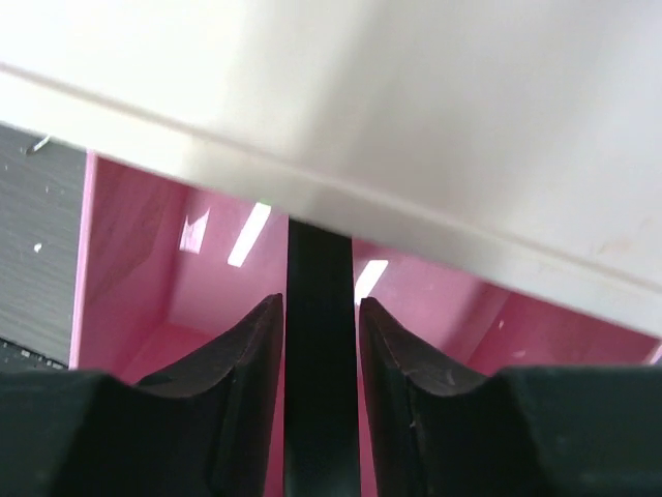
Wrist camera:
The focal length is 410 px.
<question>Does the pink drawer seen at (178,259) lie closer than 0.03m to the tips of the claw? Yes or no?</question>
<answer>no</answer>
